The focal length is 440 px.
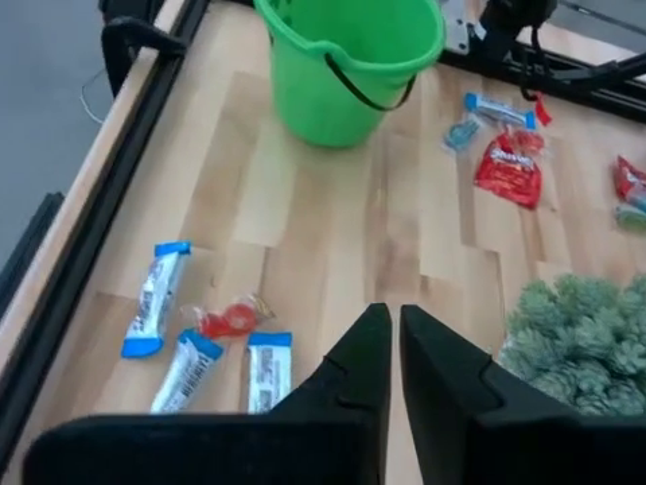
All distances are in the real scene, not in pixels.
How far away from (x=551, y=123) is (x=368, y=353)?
0.596 metres

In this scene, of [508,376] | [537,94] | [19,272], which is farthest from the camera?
[19,272]

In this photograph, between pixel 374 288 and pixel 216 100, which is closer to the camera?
pixel 374 288

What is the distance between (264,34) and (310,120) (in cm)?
18.4

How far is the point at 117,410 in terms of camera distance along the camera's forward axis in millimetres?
309

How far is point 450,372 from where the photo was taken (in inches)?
2.70

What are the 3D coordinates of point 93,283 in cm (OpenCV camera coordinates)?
(-17.6, 3.2, 34.8)

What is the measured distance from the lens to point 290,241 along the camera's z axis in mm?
399

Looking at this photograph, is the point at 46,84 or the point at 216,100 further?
the point at 46,84

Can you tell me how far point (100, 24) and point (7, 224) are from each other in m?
0.869

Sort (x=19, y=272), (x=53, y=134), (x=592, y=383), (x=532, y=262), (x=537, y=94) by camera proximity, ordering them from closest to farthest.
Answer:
(x=592, y=383) → (x=532, y=262) → (x=537, y=94) → (x=19, y=272) → (x=53, y=134)

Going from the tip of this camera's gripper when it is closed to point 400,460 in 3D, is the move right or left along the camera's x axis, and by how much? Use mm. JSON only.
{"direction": "right", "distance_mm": 41}

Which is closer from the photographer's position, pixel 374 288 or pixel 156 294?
pixel 156 294

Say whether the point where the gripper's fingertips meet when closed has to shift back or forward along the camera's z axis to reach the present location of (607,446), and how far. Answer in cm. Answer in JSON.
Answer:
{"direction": "back", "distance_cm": 7.4}

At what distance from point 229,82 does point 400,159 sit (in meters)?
0.202

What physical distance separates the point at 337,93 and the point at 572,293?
9.55 inches

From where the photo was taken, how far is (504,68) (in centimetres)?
57.2

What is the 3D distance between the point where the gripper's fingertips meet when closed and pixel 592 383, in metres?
0.222

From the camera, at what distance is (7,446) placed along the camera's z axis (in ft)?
0.922

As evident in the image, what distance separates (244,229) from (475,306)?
227mm

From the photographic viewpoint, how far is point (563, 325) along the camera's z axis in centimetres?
28.6

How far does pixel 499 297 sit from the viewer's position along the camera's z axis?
1.360 feet

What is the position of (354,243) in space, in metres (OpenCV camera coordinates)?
(0.031, 0.001, 0.412)

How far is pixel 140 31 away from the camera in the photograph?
441 mm

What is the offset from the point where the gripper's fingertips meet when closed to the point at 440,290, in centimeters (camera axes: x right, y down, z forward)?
(9.3, 2.5, 29.7)

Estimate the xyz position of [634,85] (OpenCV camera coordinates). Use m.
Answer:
(0.465, -0.235, 0.614)

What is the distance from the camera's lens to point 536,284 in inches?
13.19
